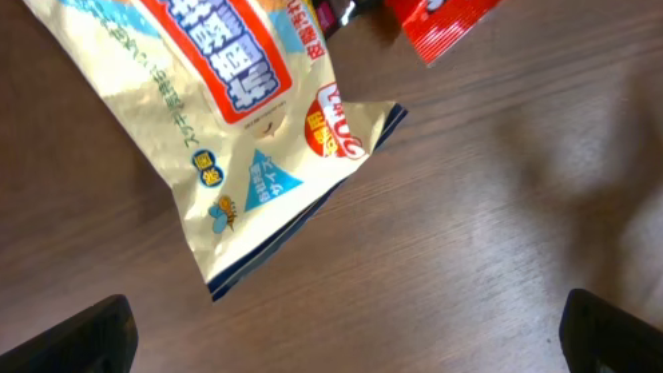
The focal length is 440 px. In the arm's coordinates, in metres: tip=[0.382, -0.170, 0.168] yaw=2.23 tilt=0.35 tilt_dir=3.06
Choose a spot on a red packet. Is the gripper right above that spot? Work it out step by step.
Red packet: at (440, 2)
Where the gripper would land: (290, 184)
Gap right in the image ~ 0.089 m
Gap up in the image ~ 0.092 m
Image right, in the arm's axes = (cos(yaw), sin(yaw)) = (cos(2.23), sin(2.23)) = (-0.612, 0.790)
Image up, in the arm's axes = (-sin(yaw), cos(yaw)) = (-0.790, -0.612)
Move = gap right * image right + gap up * image up = 0.089 * (-0.612, 0.790) + 0.092 * (-0.790, -0.612) = (-0.127, 0.014) m
Goal = tip + move = (0.382, -0.170) + (-0.127, 0.014) = (0.255, -0.156) m
Distance to move = sqrt((-0.127)**2 + 0.014**2) = 0.128 m
Lined up (within 0.02 m)? 0.128 >= 0.02, so no
